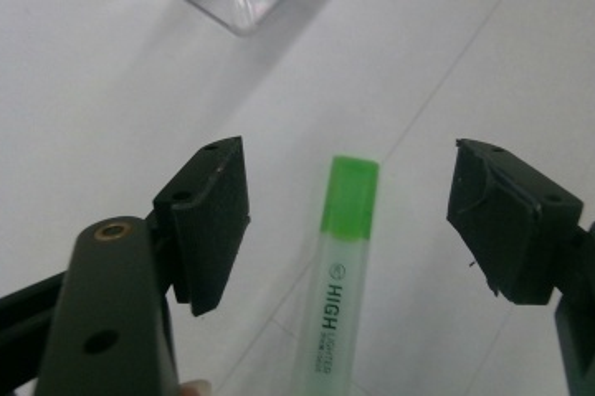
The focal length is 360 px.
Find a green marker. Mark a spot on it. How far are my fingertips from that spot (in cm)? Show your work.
Where the fingertips would meet: at (341, 182), depth ≈ 10.8 cm
Green marker: at (329, 327), depth ≈ 15.7 cm
Forward = object depth − fingertip depth = 15.7 − 10.8 = 4.9 cm
Right of the fingertips ≈ -0.3 cm
Down from the fingertips ≈ 6.1 cm
Total distance = √(forward² + right² + down²) = √(4.9² + (-0.3)² + 6.1²) = 7.8 cm
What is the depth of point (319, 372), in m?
0.152
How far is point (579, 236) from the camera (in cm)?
7.7
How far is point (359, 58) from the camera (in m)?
0.211
